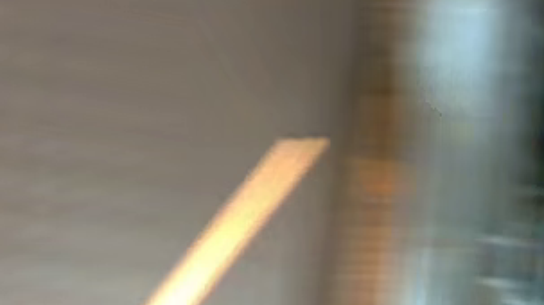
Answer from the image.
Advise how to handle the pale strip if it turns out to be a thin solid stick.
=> Grip it gently across its narrow width and avoid bending it.
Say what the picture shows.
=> A motion-blurred view of a bright, pale yellow strip slanting across a plain grey-brown surface, with blurry orange-brown and bluish-grey areas on the right.
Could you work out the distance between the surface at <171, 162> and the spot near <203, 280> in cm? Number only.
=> 5.0
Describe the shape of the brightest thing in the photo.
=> It is a long, straight, narrow strip with a blunt end.
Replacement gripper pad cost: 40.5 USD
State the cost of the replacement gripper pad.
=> 40.5 USD
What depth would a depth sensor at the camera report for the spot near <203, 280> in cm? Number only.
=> 23.2
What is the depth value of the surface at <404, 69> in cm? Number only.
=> 24.2
